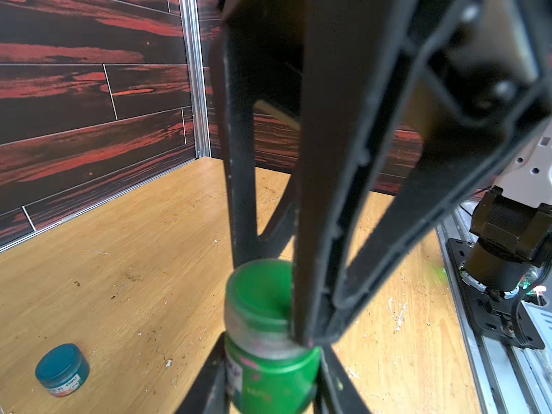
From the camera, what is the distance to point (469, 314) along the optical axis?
327mm

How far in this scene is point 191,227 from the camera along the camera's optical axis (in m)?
0.46

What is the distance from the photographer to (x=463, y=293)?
355 millimetres

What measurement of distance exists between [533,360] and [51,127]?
805 millimetres

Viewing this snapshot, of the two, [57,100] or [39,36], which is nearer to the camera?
[39,36]

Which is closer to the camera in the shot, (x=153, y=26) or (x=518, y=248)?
(x=518, y=248)

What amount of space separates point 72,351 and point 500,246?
524 millimetres

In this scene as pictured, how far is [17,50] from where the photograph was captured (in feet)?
1.18

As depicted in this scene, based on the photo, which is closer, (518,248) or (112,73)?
(518,248)

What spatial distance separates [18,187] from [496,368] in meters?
0.76

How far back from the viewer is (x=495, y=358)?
11.22 inches

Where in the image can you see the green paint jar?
(272,383)

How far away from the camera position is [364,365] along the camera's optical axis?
26.7cm

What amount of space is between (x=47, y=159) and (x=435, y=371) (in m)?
0.69

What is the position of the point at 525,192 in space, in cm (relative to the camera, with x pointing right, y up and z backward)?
(28.9, 1.6, -28.0)

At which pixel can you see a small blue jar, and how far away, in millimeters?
(62,369), 208 millimeters

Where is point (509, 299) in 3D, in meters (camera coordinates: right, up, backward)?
(0.332, -0.124, -0.341)

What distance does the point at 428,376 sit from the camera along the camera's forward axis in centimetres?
26.3

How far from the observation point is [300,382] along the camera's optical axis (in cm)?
6.8
